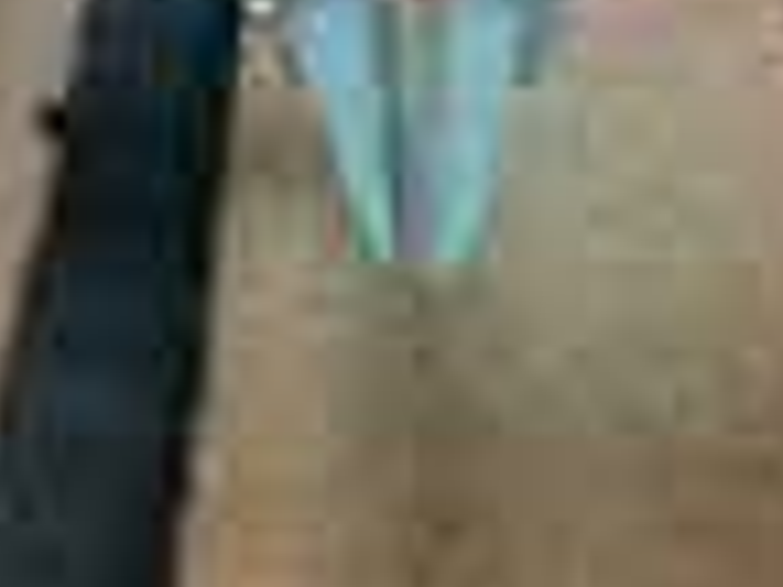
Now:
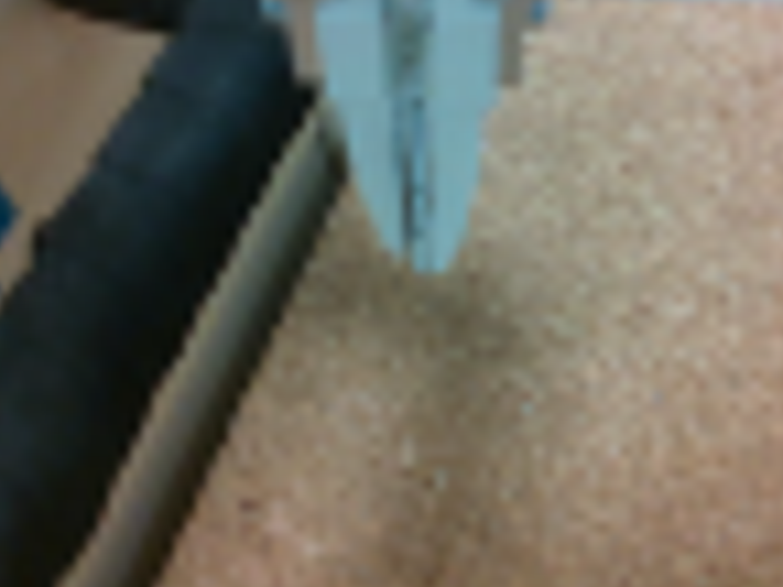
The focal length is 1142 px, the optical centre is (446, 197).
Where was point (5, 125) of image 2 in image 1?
out of view
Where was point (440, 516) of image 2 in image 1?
out of view
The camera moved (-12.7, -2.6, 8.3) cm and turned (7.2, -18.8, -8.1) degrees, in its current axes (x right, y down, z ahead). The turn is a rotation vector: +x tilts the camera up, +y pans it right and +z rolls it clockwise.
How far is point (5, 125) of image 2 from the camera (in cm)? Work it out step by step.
Match in image 1: out of view, so can't triangulate
Depth: about 26.4 cm
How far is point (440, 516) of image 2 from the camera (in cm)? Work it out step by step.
Match in image 1: out of view, so can't triangulate
Depth: about 31.6 cm
